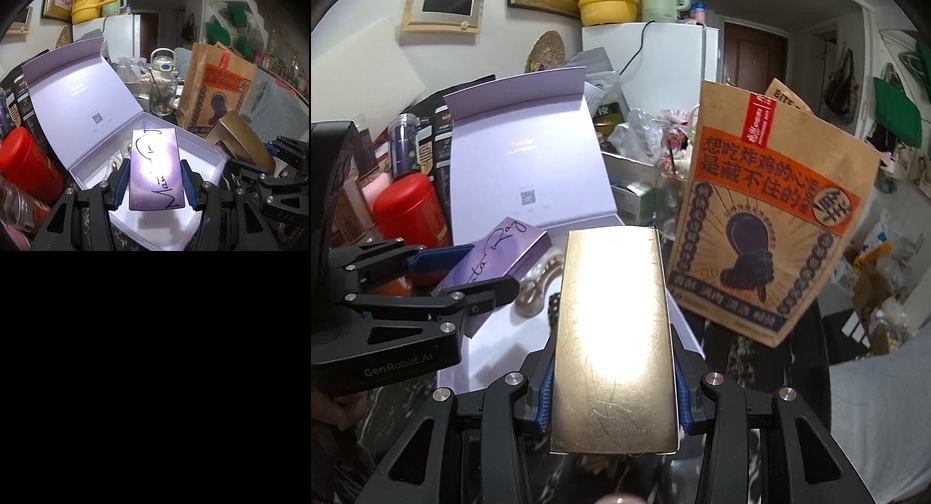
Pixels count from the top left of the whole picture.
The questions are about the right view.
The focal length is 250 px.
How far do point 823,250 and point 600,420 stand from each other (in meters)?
0.204

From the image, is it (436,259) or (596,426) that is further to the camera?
(436,259)

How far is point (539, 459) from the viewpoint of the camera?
0.155 metres

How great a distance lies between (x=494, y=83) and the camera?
0.918 feet

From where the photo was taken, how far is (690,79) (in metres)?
0.734

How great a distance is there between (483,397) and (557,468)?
16.4 cm

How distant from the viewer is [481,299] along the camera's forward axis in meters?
0.120

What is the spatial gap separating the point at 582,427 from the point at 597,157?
332 mm

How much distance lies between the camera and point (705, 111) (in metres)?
0.158

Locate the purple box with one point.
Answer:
[496,254]

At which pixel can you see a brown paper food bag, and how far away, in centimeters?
[767, 212], 17.7 centimeters

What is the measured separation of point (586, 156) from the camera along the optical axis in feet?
1.106

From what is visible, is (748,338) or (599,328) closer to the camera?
(599,328)

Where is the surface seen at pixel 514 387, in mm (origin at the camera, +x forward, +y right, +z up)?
(68, -34, -44)

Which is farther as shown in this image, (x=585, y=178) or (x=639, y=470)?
(x=585, y=178)

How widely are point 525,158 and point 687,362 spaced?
0.329m

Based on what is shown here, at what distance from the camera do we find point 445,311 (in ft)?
0.319

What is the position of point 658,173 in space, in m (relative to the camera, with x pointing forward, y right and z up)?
(0.356, 0.056, 0.115)

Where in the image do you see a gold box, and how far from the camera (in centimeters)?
(615, 340), 9.2 centimeters

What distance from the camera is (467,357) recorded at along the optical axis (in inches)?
8.73
